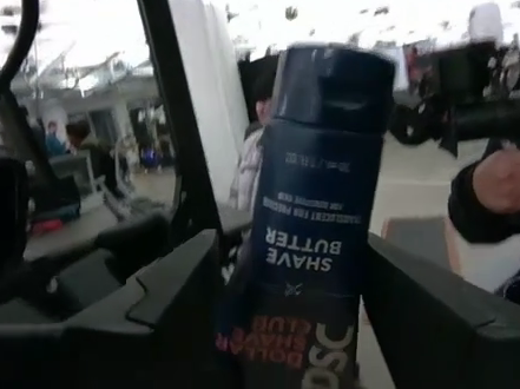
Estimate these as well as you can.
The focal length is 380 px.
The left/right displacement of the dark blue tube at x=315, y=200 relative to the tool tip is 5 mm right.
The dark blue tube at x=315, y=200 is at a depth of 91 mm.
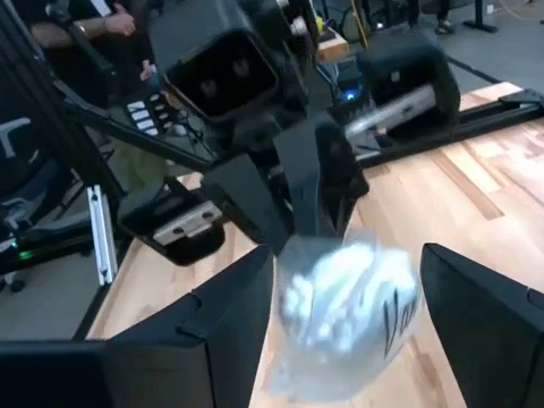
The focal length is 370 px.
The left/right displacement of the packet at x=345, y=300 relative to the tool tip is 3 mm left.
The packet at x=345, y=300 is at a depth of 104 mm.
